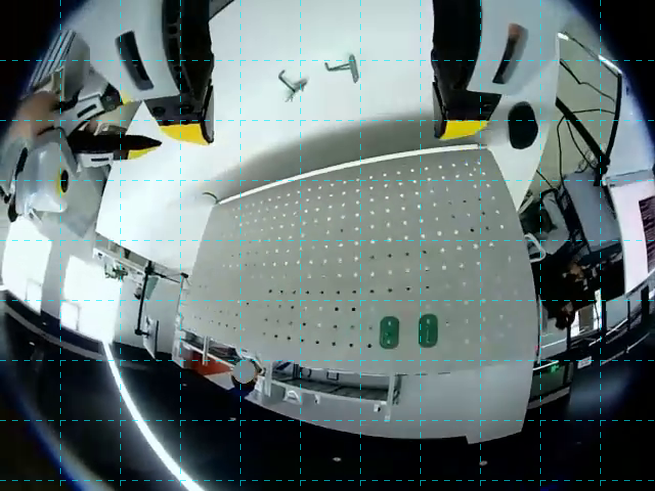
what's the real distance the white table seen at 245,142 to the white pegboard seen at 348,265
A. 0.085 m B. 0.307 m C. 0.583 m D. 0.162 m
B. 0.307 m
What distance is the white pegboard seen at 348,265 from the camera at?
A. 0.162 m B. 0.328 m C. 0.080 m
B. 0.328 m
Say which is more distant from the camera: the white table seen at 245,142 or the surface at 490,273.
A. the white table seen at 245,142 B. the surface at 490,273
A. the white table seen at 245,142
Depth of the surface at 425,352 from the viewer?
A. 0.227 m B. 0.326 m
A. 0.227 m
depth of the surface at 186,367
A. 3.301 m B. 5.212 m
A. 3.301 m
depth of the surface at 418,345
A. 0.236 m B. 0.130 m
A. 0.236 m
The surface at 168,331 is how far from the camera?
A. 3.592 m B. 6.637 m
A. 3.592 m
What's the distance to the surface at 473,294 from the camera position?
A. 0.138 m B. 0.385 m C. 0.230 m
C. 0.230 m
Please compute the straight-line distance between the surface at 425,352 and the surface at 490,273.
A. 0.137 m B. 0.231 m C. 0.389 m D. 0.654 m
A. 0.137 m
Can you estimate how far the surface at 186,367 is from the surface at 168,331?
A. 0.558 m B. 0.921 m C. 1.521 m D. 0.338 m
B. 0.921 m
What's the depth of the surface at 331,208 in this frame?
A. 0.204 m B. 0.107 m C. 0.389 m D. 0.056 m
C. 0.389 m
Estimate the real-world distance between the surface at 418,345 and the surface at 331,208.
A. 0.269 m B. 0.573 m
A. 0.269 m
